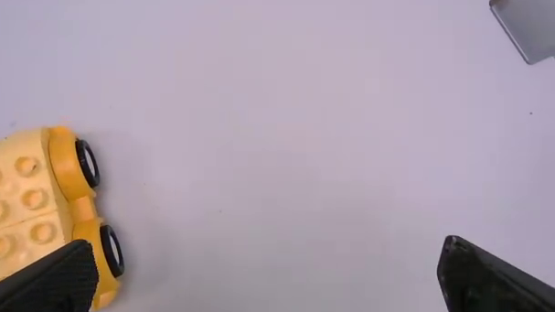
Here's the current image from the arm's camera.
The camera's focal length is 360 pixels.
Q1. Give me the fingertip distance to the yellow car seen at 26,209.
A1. roughly 0.123 m

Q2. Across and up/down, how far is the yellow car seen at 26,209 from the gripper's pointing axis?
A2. 0.106 m left, 0.029 m down

